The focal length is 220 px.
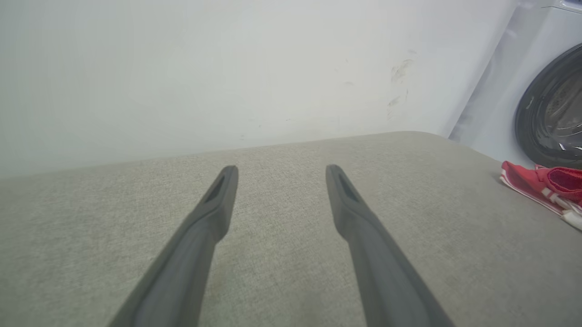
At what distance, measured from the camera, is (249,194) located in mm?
228

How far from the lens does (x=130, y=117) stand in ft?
1.205

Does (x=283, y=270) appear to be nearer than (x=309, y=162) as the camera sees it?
Yes

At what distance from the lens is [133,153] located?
1.298 ft

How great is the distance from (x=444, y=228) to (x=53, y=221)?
348 millimetres

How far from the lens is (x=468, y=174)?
13.67 inches

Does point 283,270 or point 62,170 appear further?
point 62,170

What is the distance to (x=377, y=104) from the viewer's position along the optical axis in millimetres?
641

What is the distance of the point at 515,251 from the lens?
208mm

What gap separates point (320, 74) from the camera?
0.507m

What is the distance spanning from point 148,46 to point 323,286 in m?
0.397

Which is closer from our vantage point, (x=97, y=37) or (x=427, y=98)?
(x=97, y=37)

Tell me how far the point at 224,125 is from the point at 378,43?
0.420 m

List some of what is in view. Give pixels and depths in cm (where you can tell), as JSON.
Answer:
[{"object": "garment", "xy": [541, 184]}, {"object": "pale wall", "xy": [227, 67], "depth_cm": 40.6}]

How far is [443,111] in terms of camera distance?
2.694ft

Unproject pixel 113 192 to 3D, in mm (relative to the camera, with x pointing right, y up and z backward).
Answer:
(-166, -36, -206)

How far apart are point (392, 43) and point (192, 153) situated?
551mm

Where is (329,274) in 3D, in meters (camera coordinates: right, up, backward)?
(0.029, -0.087, -0.160)
